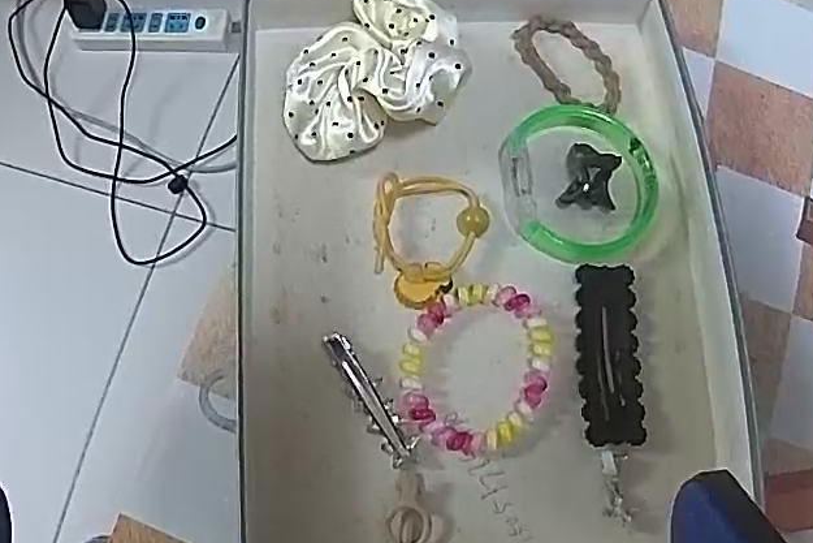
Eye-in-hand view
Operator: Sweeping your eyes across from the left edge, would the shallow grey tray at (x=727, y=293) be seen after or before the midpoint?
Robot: After
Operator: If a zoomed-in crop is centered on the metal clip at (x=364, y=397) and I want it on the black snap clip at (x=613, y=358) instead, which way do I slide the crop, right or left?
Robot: Right
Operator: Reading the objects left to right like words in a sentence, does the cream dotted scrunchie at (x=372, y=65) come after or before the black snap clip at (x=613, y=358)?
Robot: Before
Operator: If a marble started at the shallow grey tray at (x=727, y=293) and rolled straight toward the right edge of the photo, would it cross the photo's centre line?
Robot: No
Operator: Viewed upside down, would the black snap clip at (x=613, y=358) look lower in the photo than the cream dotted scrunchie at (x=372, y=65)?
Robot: No
